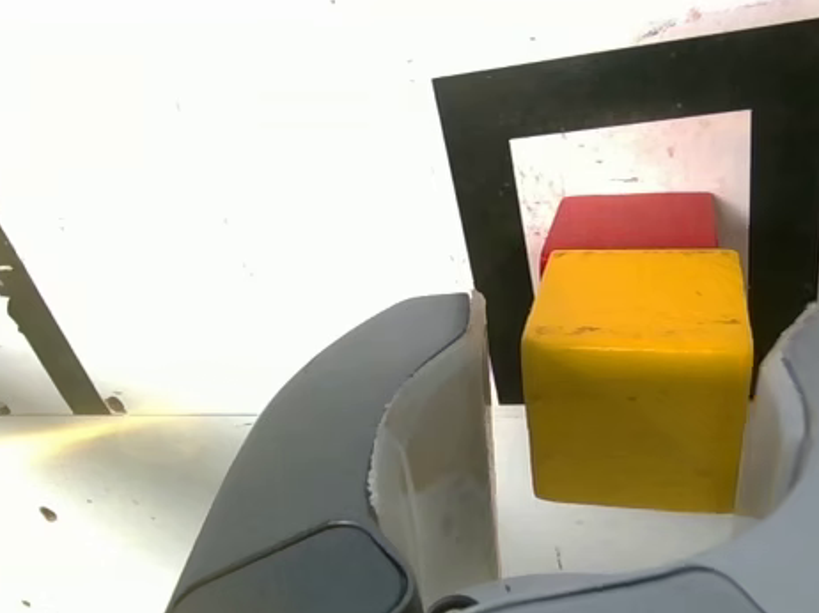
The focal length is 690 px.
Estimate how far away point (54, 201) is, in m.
0.23
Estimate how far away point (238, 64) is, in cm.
19.2
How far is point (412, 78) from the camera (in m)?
0.18
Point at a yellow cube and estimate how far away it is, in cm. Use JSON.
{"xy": [635, 335], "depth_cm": 12.2}
